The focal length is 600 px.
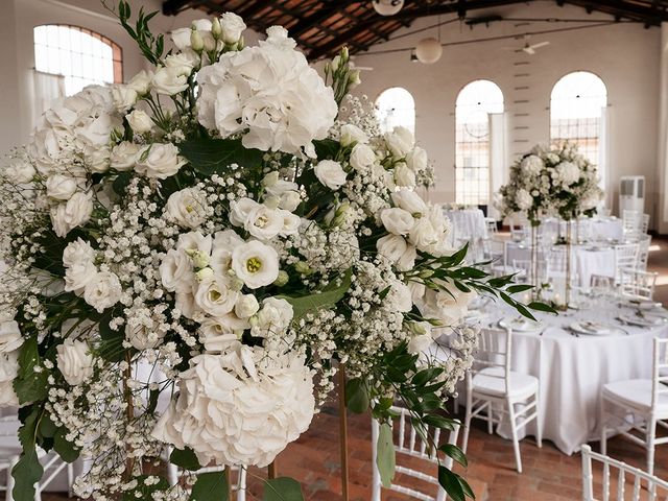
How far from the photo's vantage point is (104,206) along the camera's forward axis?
3.10 ft

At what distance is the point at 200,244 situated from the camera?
2.50 ft

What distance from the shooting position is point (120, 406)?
2.71 ft

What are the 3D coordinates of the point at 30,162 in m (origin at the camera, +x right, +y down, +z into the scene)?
(-0.48, -0.14, 0.95)

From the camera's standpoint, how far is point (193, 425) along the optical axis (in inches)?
29.3

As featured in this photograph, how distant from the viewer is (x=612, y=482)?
3.52 m

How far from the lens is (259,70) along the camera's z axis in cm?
79

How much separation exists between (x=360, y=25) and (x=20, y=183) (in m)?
15.7

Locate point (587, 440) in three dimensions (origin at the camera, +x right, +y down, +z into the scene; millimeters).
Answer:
(1758, 1323, 4152)

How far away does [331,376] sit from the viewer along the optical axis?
0.93 m

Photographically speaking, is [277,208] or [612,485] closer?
[277,208]

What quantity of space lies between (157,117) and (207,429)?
49 centimetres

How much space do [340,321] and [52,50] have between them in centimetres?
1102

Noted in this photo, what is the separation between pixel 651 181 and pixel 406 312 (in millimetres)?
16646

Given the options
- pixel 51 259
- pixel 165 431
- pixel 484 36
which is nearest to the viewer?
pixel 165 431

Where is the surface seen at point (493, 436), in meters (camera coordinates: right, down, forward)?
(1.15, 1.34, 4.31)

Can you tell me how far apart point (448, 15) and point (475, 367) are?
48.0ft

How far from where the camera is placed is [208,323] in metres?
0.77

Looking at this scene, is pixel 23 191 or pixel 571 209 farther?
pixel 571 209

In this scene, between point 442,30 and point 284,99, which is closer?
point 284,99

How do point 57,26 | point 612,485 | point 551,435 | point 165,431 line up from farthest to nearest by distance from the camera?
point 57,26 > point 551,435 > point 612,485 > point 165,431

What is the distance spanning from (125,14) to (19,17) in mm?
10133

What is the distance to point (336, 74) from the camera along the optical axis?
39.9 inches
